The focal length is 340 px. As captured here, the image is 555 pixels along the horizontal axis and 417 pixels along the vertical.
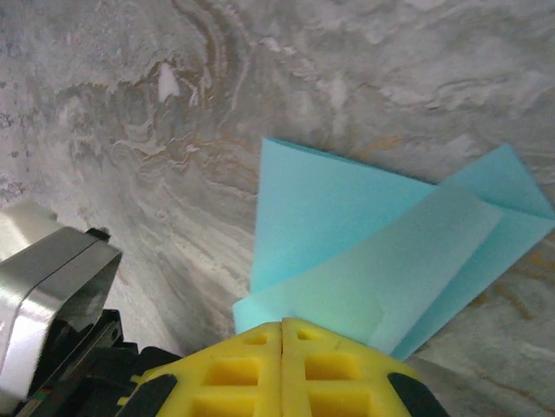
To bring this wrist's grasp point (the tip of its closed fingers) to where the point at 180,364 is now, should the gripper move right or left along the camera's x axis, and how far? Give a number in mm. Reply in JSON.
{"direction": "left", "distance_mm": 21}

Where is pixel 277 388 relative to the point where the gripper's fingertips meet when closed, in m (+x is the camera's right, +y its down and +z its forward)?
(-0.001, -0.003, -0.033)

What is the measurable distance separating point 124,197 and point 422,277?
21.2cm

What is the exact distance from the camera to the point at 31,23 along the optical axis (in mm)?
373

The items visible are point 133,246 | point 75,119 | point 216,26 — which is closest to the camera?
point 216,26

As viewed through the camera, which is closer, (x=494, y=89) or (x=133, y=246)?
(x=494, y=89)

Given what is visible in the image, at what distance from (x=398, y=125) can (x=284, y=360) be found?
2.38 inches

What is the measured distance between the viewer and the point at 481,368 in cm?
7.7

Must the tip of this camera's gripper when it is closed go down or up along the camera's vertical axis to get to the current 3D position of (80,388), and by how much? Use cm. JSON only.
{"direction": "down", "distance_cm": 3.7}

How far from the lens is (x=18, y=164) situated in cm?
58.1

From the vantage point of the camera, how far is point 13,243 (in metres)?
0.118

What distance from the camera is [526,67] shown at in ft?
0.206

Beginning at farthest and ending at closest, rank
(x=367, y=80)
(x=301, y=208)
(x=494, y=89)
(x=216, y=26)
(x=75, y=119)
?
(x=75, y=119)
(x=216, y=26)
(x=301, y=208)
(x=367, y=80)
(x=494, y=89)

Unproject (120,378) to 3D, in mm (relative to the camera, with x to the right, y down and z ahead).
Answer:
(-67, 71, 141)

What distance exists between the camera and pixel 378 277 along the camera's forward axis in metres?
0.084

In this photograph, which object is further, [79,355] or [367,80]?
[79,355]

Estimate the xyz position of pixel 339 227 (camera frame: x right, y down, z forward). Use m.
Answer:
(0.018, 0.005, 0.100)

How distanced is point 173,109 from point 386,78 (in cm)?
11.4

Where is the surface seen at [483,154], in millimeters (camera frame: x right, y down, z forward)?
(43, -11, 70)

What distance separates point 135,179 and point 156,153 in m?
0.039

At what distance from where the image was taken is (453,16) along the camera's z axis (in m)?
0.070

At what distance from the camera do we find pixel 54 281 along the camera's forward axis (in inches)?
3.99

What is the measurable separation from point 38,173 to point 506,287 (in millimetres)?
586

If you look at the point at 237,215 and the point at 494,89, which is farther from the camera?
the point at 237,215

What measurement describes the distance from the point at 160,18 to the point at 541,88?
160 mm

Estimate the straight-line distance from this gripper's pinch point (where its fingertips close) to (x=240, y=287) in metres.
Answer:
0.054

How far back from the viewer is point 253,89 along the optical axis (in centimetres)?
12.0
